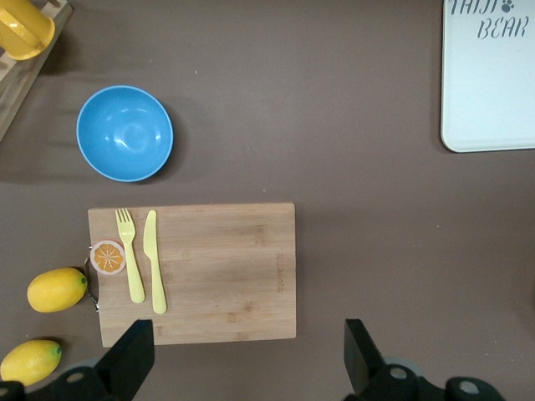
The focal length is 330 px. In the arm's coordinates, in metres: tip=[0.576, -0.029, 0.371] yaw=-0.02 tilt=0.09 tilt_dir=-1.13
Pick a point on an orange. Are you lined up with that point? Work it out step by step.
Orange: pixel (109, 261)
Where the gripper would land: (254, 204)
Error right in the picture ≈ -0.236 m
Error up in the picture ≈ -0.084 m
Picture right, in the arm's axes = (cos(yaw), sin(yaw)) = (cos(-0.02), sin(-0.02)) = (1.000, -0.020)
Picture up, in the arm's axes = (-sin(yaw), cos(yaw)) = (0.020, 1.000)
Move = error right · picture right + error up · picture up = -0.236 · (1.000, -0.020) + (-0.084) · (0.020, 1.000) = (-0.238, -0.079) m
New position = tip + move = (0.576, -0.029) + (-0.238, -0.079) = (0.338, -0.108) m
Length of the move = √((-0.238)² + (-0.079)²) = 0.251 m
Lined up (within 0.02 m)? 0.251 ≥ 0.02, so no
